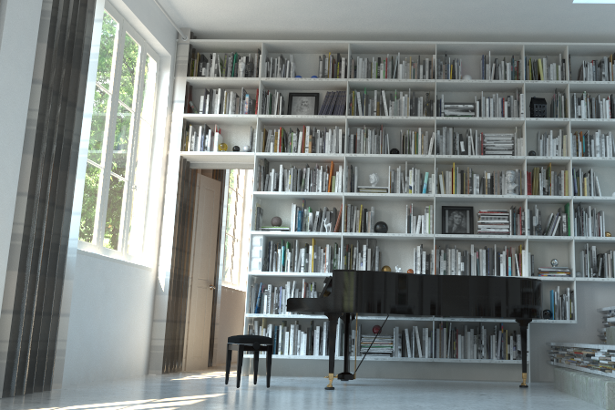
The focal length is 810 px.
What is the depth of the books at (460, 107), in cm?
782.2
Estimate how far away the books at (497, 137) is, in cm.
773.5
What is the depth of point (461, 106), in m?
7.820
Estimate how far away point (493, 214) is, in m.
7.559
